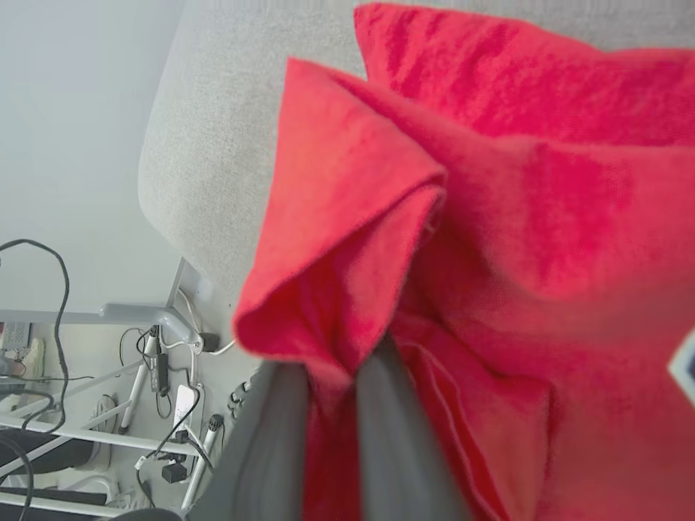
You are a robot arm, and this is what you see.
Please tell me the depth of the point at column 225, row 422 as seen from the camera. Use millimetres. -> about 815 millimetres
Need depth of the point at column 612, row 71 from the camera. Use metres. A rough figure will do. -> about 0.12 metres
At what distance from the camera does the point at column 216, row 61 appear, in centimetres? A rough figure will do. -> about 34 centimetres
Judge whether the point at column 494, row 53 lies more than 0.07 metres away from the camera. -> yes
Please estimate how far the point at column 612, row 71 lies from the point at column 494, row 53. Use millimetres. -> about 41 millimetres
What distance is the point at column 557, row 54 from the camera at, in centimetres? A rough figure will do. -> about 13 centimetres
